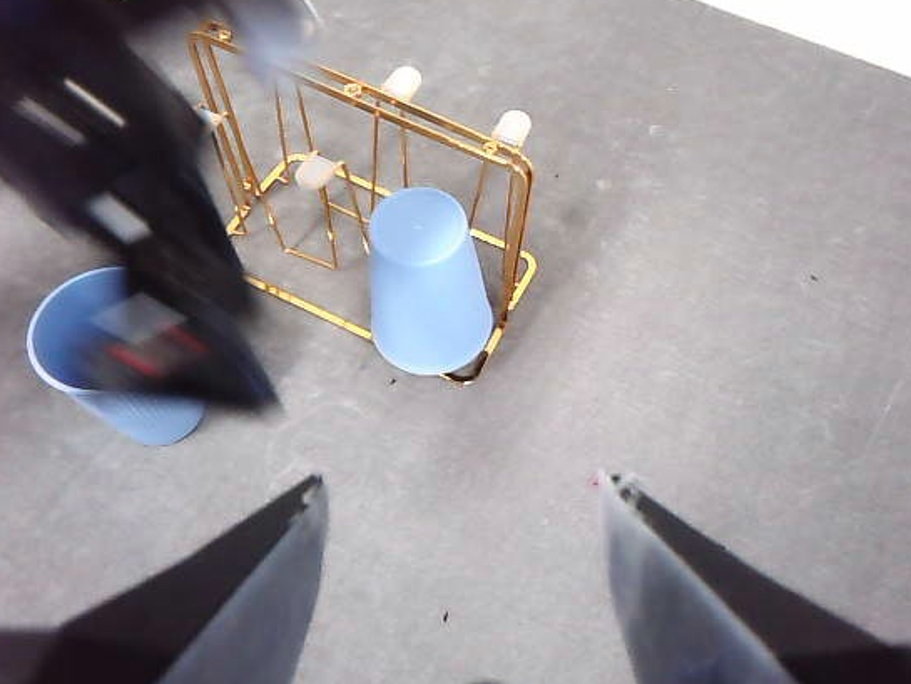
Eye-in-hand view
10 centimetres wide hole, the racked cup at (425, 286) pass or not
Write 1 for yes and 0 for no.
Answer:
1
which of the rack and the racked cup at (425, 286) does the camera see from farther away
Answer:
rack
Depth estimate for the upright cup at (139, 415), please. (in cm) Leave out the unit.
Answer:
44.8
